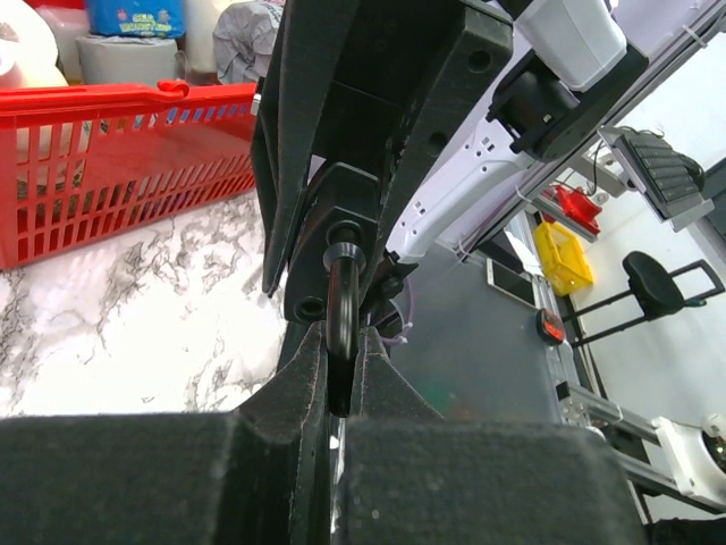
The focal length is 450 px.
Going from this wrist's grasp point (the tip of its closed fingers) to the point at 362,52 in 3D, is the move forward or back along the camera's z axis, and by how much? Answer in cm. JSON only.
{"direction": "forward", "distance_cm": 2.0}

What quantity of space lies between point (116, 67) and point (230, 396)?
1.264 feet

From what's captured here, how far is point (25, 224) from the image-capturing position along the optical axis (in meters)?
0.398

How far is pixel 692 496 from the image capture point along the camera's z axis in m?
0.810

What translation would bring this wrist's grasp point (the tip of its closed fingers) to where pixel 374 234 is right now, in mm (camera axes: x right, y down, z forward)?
(9, -33, 1)

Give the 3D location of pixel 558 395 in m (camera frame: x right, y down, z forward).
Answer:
(0.367, 0.224, 0.842)

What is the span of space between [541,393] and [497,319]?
0.159 m

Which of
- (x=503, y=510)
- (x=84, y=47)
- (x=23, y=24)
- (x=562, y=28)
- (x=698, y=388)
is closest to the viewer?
(x=503, y=510)

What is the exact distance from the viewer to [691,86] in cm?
237.7

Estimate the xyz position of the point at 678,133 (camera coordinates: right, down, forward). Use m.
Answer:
(1.688, -0.779, 2.370)

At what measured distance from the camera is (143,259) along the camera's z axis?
1.760 feet

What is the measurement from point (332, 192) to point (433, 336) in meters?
0.620

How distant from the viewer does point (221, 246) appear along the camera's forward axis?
0.614 metres

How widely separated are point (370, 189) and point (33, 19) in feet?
1.577

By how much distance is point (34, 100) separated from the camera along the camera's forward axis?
0.284 metres

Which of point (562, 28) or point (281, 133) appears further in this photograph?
point (562, 28)

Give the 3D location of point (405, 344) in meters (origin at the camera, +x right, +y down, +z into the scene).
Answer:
(0.062, 0.104, 0.696)

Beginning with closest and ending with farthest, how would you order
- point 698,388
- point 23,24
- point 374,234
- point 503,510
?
point 503,510 < point 374,234 < point 23,24 < point 698,388

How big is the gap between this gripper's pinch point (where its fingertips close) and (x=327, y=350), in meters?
0.033

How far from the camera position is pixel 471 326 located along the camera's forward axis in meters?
0.821

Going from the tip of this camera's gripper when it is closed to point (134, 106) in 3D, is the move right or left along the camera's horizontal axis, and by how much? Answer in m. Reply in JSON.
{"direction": "left", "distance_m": 0.175}

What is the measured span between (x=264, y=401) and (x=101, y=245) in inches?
20.64

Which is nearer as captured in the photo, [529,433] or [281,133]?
[529,433]

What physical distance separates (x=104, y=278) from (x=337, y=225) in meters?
0.451

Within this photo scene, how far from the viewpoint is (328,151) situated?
0.213m

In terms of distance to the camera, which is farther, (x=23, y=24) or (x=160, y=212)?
(x=160, y=212)

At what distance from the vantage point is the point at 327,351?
116 millimetres
